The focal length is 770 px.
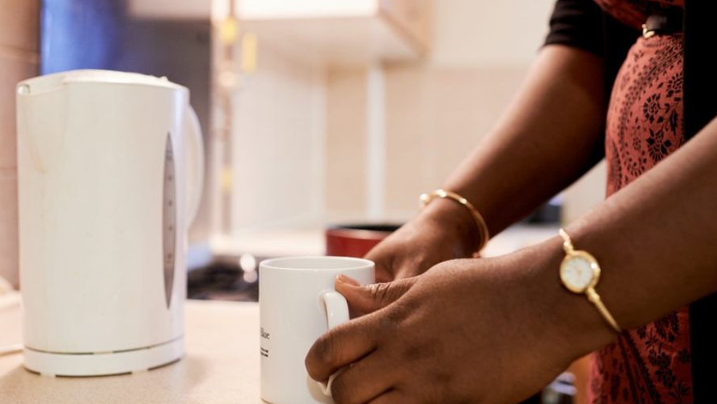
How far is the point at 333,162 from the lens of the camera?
3.23 meters

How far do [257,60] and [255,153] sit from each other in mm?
298

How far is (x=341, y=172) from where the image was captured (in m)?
3.23

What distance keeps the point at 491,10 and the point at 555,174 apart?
2430 mm

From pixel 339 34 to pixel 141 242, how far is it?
1.90 meters

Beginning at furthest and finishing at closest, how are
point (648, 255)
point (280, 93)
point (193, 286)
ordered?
point (280, 93), point (193, 286), point (648, 255)

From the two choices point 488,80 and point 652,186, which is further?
point 488,80

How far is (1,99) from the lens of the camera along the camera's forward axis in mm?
927

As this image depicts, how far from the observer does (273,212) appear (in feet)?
8.71

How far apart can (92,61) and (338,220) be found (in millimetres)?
2130

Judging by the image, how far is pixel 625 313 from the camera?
0.45 m

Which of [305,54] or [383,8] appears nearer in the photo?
[383,8]

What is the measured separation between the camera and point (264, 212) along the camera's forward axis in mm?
2543

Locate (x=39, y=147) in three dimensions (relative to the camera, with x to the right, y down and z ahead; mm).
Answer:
(-256, -44, 622)

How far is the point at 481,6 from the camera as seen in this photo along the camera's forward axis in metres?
3.13

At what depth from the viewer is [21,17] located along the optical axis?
0.95m

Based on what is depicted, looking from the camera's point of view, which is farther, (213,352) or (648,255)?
(213,352)

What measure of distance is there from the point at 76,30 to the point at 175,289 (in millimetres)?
519

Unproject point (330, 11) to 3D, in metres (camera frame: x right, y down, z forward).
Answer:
(-0.08, -0.53, 2.13)

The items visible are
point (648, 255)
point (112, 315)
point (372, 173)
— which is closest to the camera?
point (648, 255)

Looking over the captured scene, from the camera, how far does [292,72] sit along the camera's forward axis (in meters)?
2.84

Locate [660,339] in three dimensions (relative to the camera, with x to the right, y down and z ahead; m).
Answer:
(0.25, 0.12, 0.65)

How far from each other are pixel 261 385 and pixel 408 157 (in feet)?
8.74
